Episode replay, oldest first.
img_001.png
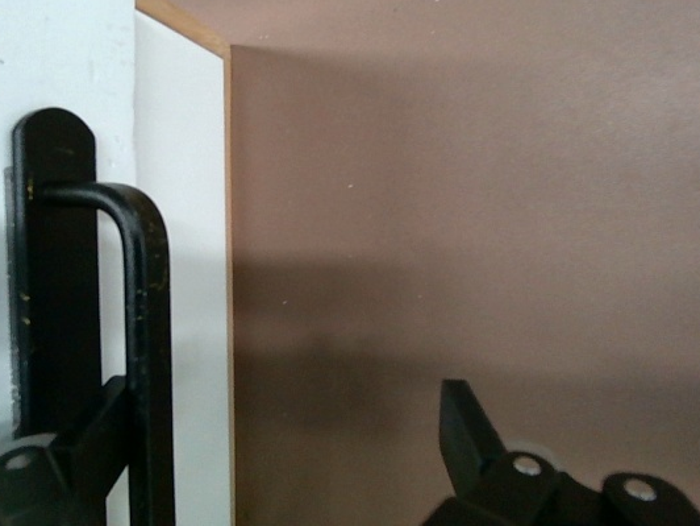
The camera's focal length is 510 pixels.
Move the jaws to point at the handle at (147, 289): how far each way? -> Left by 3.6 cm, up by 4.5 cm
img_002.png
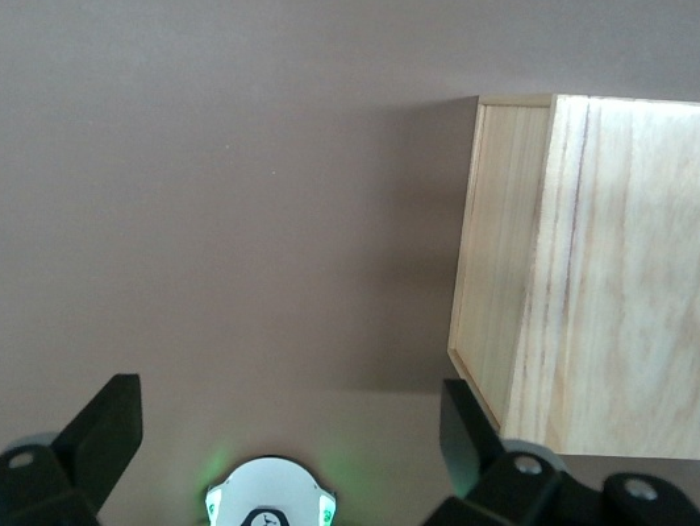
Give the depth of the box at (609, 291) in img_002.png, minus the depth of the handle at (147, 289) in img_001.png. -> 32.7 cm
